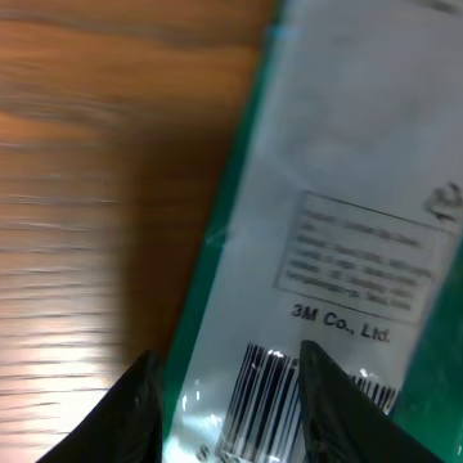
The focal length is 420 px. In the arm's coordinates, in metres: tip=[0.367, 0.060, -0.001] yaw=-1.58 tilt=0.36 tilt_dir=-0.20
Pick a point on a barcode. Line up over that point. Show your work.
Barcode: at (261, 378)
Going straight down, the gripper lands at: (219, 376)
Gap right in the image: about 0.009 m
Gap up in the image: about 0.000 m
Image right, in the arm's axes = (cos(yaw), sin(yaw)) = (cos(-1.58), sin(-1.58)) = (-0.009, -1.000)
Image up, in the arm's axes = (-sin(yaw), cos(yaw)) = (1.000, -0.009)
Move = gap right * image right + gap up * image up = 0.009 * (-0.009, -1.000) + 0.000 * (1.000, -0.009) = (0.000, -0.009) m
Goal = tip + move = (0.367, 0.060) + (0.000, -0.009) = (0.367, 0.051) m
Length of the move = sqrt(0.000^2 + (-0.009)^2) = 0.009 m
Already lined up (within 0.02 m)? 0.009 < 0.02, so yes
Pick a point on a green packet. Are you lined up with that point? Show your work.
Green packet: at (378, 193)
Going straight down, the gripper lands at: (219, 376)
Gap right in the image: about 0.036 m
Gap up in the image: about 0.043 m
Image right, in the arm's axes = (cos(yaw), sin(yaw)) = (cos(-1.58), sin(-1.58)) = (-0.009, -1.000)
Image up, in the arm's axes = (-sin(yaw), cos(yaw)) = (1.000, -0.009)
Move = gap right * image right + gap up * image up = 0.036 * (-0.009, -1.000) + 0.043 * (1.000, -0.009) = (0.043, -0.036) m
Goal = tip + move = (0.367, 0.060) + (0.043, -0.036) = (0.410, 0.024) m
Length of the move = sqrt(0.043^2 + (-0.036)^2) = 0.056 m
Lined up (within 0.02 m)? 0.056 >= 0.02, so no
